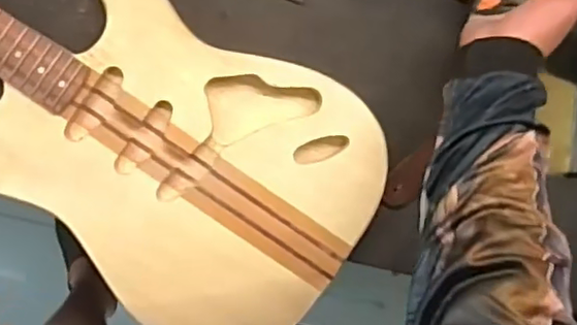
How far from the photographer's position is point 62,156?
63.3 centimetres

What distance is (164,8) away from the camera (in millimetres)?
625

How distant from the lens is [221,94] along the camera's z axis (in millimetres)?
660

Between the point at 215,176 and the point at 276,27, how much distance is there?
0.575ft

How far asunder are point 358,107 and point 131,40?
244 millimetres

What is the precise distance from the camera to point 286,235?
66.1 centimetres

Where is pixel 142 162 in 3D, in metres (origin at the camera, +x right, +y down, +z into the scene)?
(-0.150, -0.001, 0.648)

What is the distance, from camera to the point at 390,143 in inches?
26.85

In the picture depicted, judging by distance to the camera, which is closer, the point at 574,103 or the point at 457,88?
the point at 457,88

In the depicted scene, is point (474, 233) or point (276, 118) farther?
point (276, 118)

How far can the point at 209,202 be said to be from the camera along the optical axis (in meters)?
0.655

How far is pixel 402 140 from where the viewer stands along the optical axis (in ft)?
2.237

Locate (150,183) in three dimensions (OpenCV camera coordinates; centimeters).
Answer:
(-14.2, 2.0, 64.8)

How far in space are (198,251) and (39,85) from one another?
0.231 meters

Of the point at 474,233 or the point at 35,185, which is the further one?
the point at 35,185

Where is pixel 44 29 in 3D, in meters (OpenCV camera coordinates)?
(-0.259, -0.142, 0.656)

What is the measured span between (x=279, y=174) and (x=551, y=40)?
295mm

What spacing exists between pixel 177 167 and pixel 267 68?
0.458 feet

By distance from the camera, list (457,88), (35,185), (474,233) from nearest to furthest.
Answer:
(474,233)
(457,88)
(35,185)

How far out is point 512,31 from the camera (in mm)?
567

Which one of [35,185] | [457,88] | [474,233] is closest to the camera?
[474,233]

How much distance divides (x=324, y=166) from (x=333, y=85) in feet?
0.284

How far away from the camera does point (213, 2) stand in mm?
658
